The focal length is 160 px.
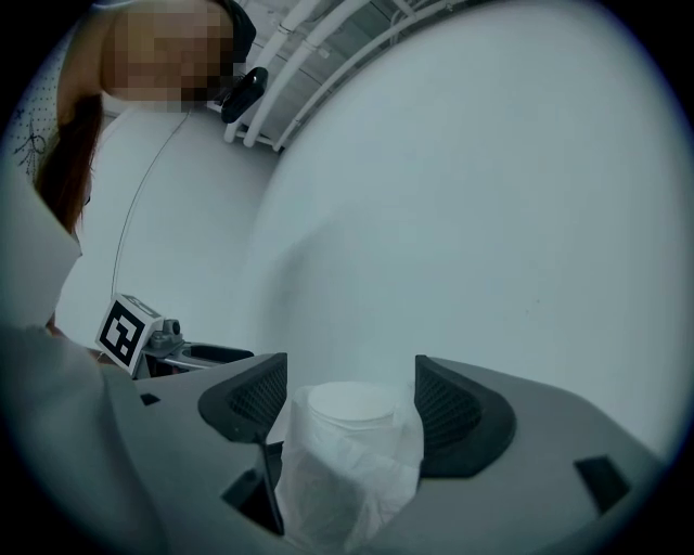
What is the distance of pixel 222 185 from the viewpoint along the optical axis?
91.7 cm

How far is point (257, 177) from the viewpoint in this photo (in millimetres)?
1111

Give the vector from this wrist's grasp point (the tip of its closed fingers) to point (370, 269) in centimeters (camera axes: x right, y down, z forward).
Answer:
(3.0, -6.0, 6.2)

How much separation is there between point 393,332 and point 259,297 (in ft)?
1.391

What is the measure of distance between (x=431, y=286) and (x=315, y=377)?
0.178 metres

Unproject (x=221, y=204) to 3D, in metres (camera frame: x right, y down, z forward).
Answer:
(-0.865, -0.497, 0.909)

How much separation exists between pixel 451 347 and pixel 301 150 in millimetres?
846

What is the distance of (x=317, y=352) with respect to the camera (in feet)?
0.650

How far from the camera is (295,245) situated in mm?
331

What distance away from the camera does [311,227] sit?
296 millimetres

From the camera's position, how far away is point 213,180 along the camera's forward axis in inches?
34.19

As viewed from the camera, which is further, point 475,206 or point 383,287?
point 383,287

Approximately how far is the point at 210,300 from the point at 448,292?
3.726 feet

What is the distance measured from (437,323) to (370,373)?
0.248ft

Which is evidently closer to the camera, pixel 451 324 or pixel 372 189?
pixel 451 324

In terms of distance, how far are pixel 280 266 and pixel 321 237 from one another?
0.547 ft

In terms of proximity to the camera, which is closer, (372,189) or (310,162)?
(372,189)

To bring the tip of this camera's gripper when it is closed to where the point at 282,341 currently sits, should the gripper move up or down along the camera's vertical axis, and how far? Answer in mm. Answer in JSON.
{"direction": "down", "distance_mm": 67}

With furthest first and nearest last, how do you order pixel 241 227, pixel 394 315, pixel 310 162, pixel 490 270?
pixel 241 227
pixel 310 162
pixel 394 315
pixel 490 270

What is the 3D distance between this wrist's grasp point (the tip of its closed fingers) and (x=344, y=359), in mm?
67

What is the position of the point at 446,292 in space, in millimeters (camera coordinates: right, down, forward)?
(72, 11, 109)

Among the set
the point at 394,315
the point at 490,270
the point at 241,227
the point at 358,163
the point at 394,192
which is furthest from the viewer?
the point at 241,227

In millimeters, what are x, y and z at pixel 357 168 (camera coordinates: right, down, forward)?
(16, -175, 236)

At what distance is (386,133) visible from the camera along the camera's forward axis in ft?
0.672

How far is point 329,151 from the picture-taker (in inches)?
14.03

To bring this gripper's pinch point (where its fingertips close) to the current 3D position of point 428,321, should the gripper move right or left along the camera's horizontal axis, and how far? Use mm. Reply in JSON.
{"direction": "right", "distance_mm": 68}

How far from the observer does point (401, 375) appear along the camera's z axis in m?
0.116
